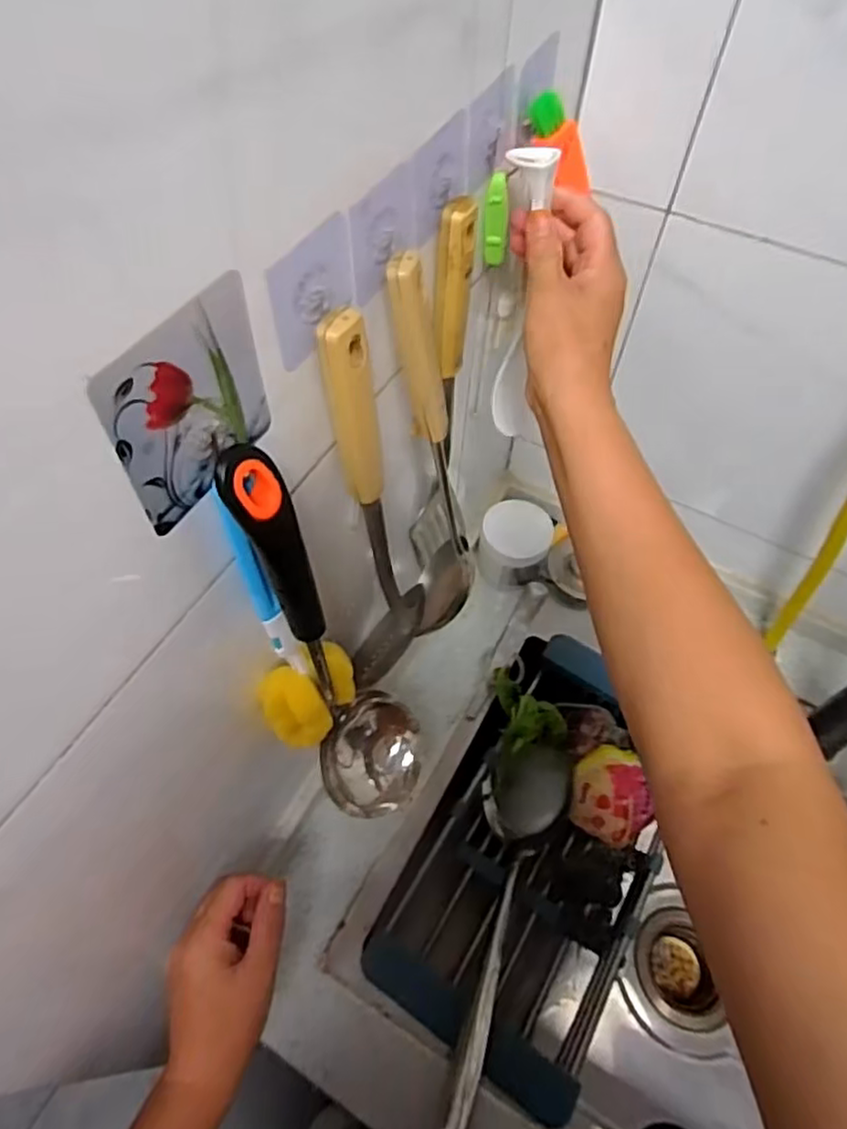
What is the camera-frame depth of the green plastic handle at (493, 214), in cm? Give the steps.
Opposite edges: (495, 170), (495, 269)
Real size across the line of sight ≈ 6.3 cm
Size in the image = 269 − 170 = 99 px
Focal length ≈ 680 px
Distance = focal length × real size ÷ size in the image = 680 × 6.3 ÷ 99 = 43.3 cm
